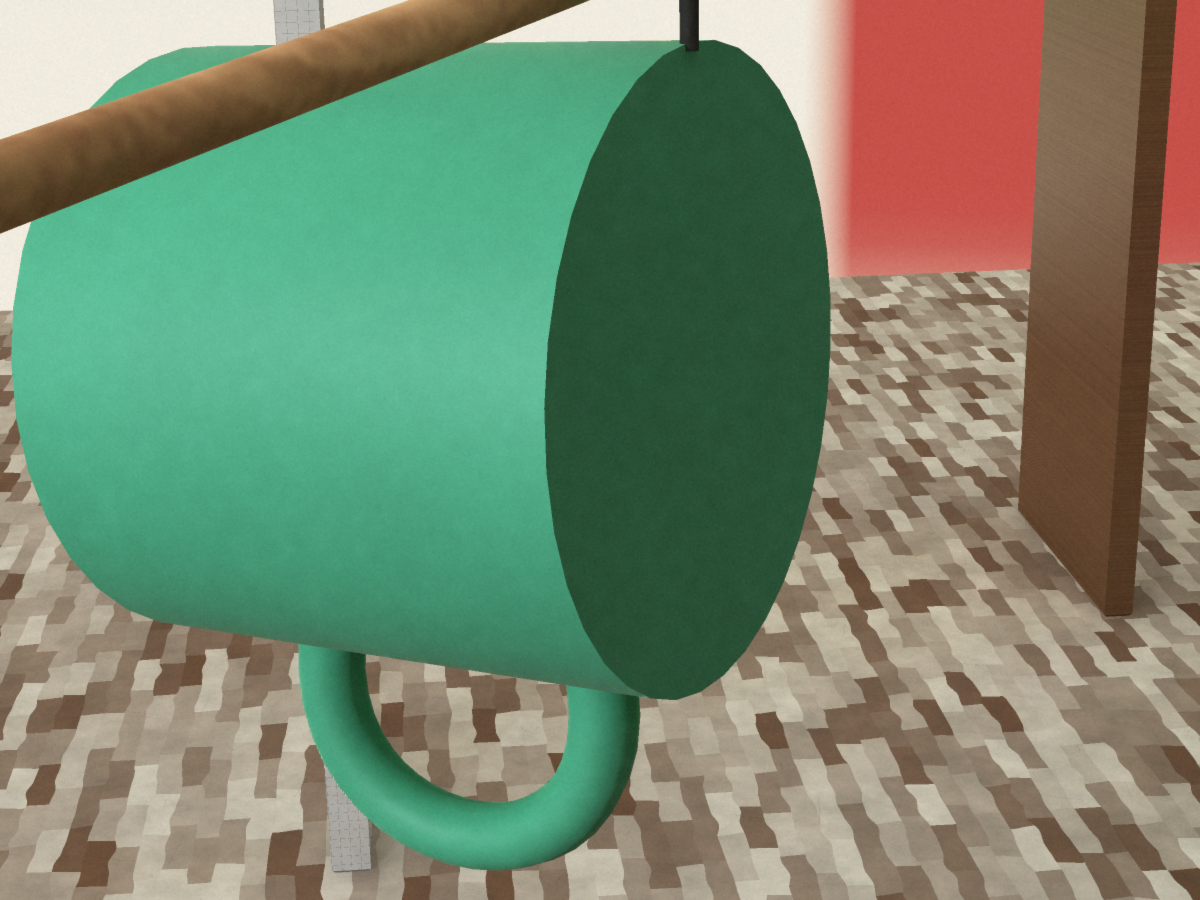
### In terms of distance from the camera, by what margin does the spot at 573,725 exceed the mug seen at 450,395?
The spot at 573,725 is 5.2 cm farther back.

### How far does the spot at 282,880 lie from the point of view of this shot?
About 204.7 cm.

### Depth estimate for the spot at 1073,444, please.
It's 271.4 cm away.

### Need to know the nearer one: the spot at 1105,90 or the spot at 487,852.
The spot at 487,852.

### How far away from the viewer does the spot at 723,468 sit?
Approximately 26.9 cm.

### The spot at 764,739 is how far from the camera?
Depth: 231.9 cm.

